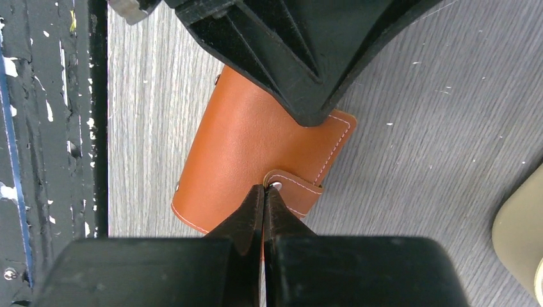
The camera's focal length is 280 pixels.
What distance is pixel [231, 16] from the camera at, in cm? 9.3 cm.
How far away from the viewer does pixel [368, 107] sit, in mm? 156 mm.
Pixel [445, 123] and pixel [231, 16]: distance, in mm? 130 mm.
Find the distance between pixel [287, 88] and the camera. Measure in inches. 4.6 in.
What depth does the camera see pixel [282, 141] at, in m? 0.145 m.
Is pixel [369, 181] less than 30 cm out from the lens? Yes.
